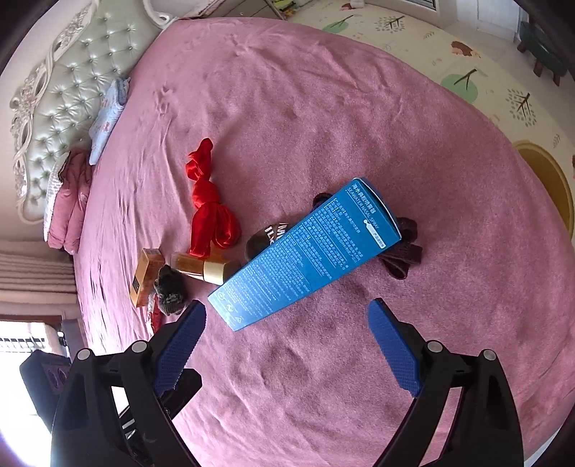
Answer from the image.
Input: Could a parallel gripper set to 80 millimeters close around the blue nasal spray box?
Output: Yes
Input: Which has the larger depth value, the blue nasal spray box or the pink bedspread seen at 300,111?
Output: Ranking the blue nasal spray box and the pink bedspread seen at 300,111 by depth, the farther comes out as the pink bedspread.
